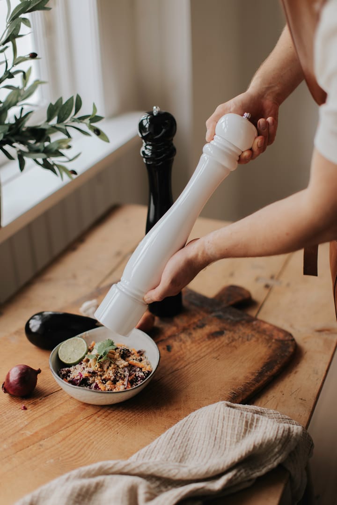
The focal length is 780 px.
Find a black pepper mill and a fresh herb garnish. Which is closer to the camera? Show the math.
Black pepper mill: at (159, 182), depth ≈ 137.6 cm
Fresh herb garnish: at (102, 349), depth ≈ 124.5 cm
Depths: 124.5 < 137.6
Answer: fresh herb garnish
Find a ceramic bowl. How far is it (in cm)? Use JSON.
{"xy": [107, 396], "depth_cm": 119.5}
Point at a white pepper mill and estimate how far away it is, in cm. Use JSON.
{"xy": [175, 225], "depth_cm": 121.9}
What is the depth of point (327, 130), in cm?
97.2
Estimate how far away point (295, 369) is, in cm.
133.5
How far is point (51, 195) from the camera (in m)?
1.774
